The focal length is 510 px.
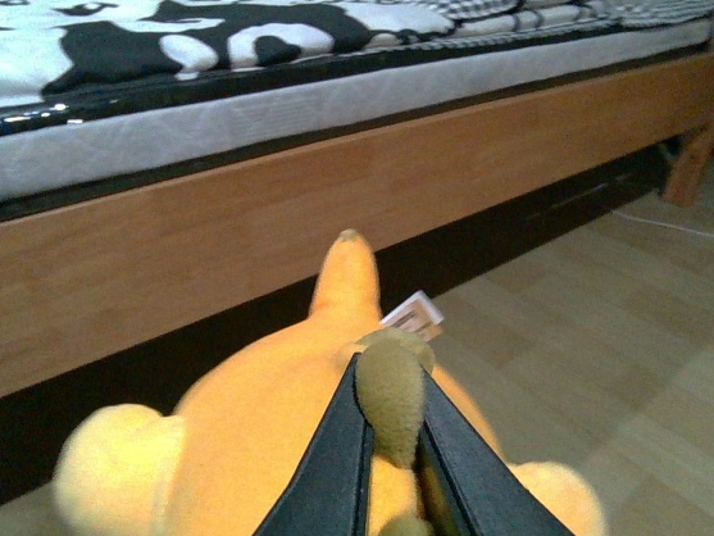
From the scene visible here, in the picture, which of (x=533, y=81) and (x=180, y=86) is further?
(x=533, y=81)

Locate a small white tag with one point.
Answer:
(414, 314)

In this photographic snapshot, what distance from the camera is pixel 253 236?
564 millimetres

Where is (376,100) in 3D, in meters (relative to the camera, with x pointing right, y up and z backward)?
(0.023, 0.205, -0.621)

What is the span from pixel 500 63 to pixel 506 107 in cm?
6.5

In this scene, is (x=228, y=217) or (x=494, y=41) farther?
(x=494, y=41)

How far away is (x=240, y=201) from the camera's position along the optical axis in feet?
1.75

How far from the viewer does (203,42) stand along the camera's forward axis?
50.0cm

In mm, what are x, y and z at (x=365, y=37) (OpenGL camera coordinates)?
(11, 277, -607)

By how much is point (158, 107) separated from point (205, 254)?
155mm

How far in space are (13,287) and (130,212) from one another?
0.380 ft

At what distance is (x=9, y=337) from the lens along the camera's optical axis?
1.449ft

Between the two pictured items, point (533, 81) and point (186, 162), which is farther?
point (533, 81)

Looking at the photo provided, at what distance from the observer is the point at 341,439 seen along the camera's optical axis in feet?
0.24

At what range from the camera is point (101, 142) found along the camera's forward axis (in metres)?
0.43

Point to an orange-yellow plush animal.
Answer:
[250,446]

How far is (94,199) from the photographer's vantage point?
1.452 ft

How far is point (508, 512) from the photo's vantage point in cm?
6.4

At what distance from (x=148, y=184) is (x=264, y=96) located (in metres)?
0.15

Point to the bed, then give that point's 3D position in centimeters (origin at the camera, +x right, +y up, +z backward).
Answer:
(108,291), at (-24.0, -2.3, -48.3)
